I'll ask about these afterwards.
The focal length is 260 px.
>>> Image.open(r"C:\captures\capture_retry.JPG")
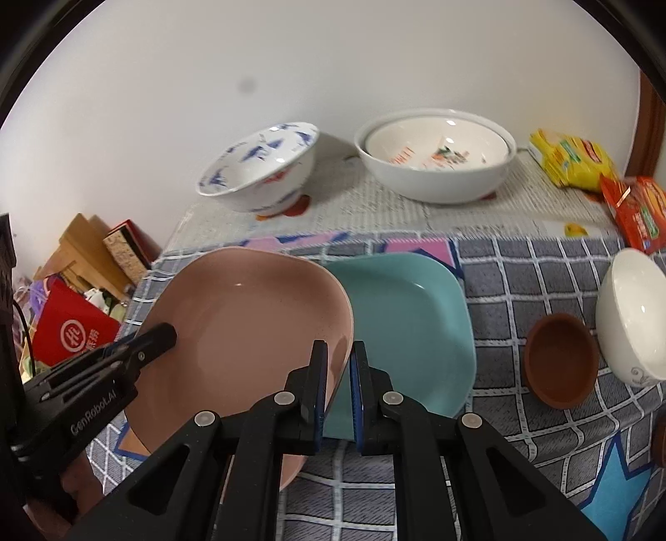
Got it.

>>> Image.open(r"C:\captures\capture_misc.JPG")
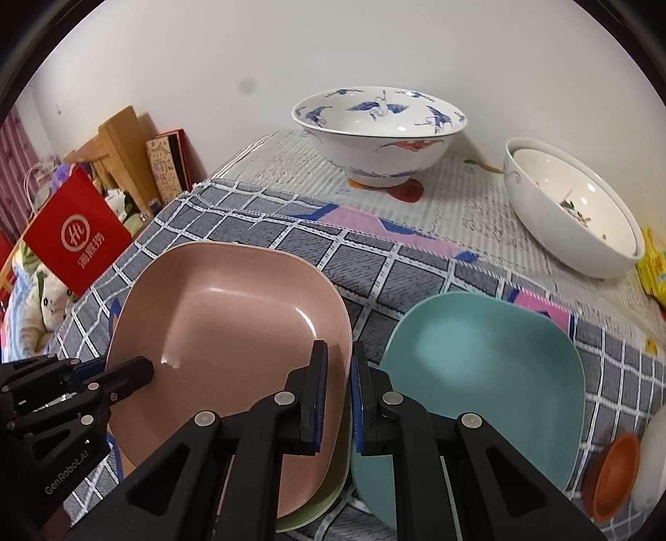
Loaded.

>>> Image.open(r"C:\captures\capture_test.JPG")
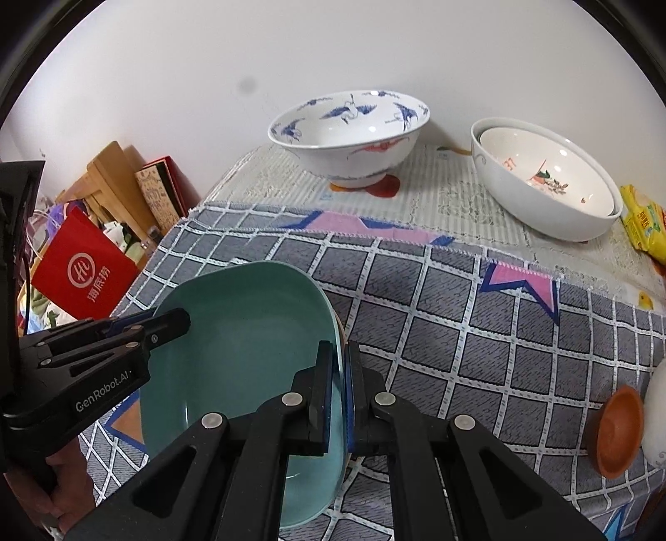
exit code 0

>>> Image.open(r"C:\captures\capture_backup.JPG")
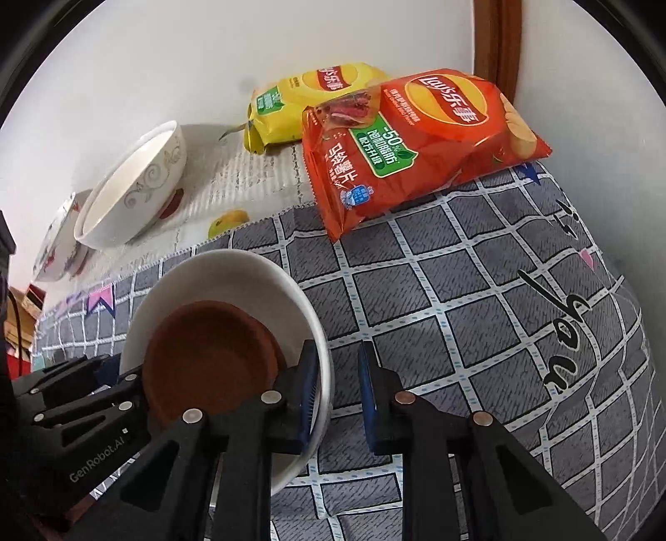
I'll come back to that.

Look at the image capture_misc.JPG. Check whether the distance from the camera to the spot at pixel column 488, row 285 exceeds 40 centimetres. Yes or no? no
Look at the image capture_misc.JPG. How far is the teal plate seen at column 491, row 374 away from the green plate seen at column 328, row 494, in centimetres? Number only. 12.2
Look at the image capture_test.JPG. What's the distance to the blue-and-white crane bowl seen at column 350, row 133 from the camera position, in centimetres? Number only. 31.0
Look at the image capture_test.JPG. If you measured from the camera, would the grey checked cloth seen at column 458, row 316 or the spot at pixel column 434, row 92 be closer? grey checked cloth seen at column 458, row 316
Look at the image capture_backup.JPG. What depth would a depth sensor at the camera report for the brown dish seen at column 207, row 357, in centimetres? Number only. 11.1
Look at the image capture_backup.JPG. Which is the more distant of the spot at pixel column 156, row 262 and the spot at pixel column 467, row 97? spot at pixel column 156, row 262
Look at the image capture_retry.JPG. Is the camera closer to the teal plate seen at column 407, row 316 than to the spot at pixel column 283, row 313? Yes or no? no
